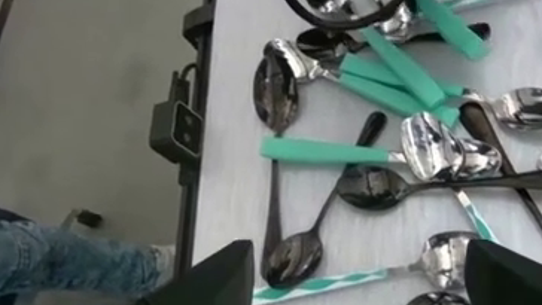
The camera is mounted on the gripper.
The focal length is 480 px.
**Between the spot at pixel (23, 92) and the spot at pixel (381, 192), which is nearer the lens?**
The spot at pixel (381, 192) is in front.

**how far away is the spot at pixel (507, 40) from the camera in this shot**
39.5 cm.

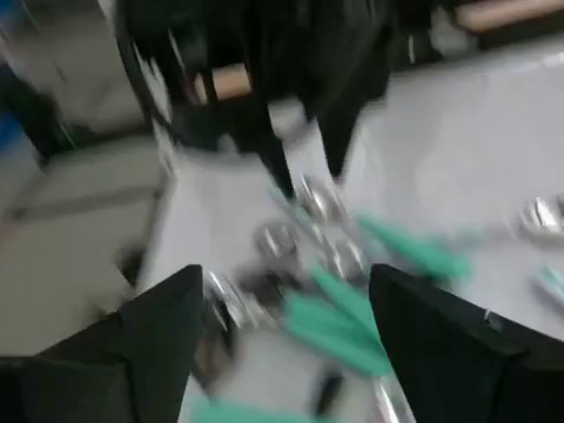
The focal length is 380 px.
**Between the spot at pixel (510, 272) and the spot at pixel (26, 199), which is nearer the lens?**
The spot at pixel (510, 272) is in front.

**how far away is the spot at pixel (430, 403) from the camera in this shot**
8.0 cm.

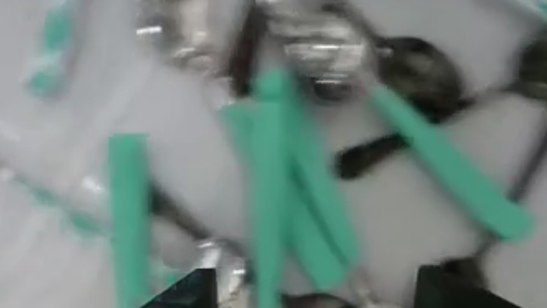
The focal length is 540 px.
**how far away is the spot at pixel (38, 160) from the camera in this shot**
27.6 cm.

